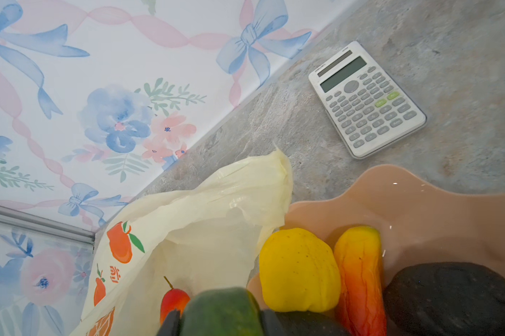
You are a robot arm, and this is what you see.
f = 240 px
need width of the yellow fruit near 299,271
[centimeters] Tell me briefly.
Roughly 7.0 cm.

Can you estimate how far the yellow fruit near 299,271 is from the pink plate near 433,215? [centimeters] Tell me briefly.
Close to 12.5 cm.

For this image, determine the depth of the pink plate near 433,215. [centimeters] Answer in a sentence.
Its depth is about 20.7 cm.

